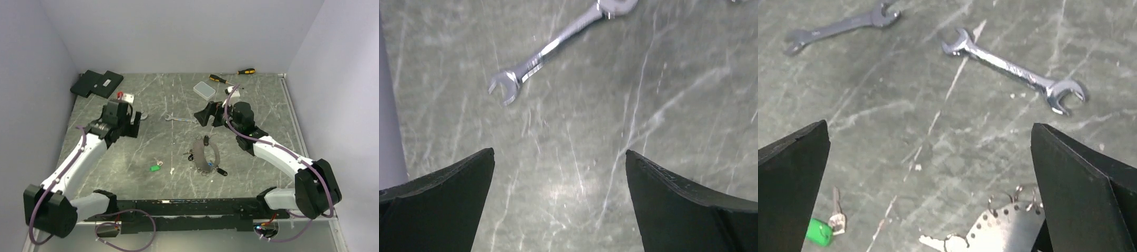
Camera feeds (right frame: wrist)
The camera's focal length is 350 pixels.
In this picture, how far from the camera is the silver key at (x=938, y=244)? 325 millimetres.
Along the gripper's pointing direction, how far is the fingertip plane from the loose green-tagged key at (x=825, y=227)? 48 millimetres.
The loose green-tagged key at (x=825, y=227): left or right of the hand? Left.
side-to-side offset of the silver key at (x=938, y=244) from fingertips Right by 1 millimetre.
